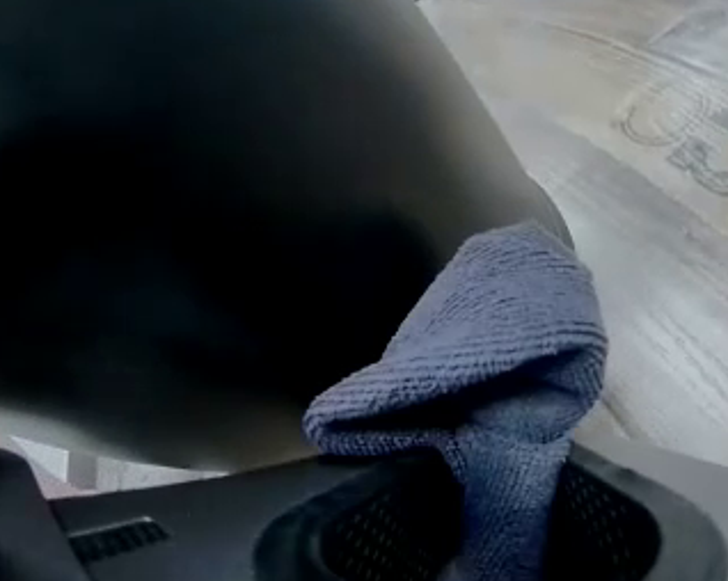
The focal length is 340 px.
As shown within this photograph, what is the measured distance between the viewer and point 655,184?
13.8 cm

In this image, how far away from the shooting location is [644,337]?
12.7cm

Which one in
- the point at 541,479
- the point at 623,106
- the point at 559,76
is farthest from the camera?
the point at 559,76

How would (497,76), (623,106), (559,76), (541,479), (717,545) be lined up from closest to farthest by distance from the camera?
(717,545) < (541,479) < (623,106) < (559,76) < (497,76)

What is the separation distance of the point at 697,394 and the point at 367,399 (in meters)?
0.143

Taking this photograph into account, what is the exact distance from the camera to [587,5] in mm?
219

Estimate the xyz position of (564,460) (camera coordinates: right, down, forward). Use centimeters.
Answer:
(4.6, 4.4, 7.2)

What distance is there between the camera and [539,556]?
3.02 inches

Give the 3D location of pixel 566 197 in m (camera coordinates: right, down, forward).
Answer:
(0.120, -0.057, 0.181)

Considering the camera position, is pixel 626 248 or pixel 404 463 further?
pixel 626 248

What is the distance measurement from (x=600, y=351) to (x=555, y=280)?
19mm

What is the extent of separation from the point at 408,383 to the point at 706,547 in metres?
0.064

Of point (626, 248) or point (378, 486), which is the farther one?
point (626, 248)

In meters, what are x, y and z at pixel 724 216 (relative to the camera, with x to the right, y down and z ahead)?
(0.173, -0.035, 0.106)

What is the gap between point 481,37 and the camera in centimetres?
31.4

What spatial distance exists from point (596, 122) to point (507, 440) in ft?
0.712

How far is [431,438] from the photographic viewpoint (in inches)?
3.32

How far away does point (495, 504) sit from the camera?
78 millimetres

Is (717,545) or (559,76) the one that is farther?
(559,76)

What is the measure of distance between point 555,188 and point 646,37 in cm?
16.0

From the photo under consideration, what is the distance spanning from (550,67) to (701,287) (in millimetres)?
224

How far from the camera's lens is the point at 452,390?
0.070 meters

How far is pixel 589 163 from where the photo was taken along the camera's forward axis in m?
0.175
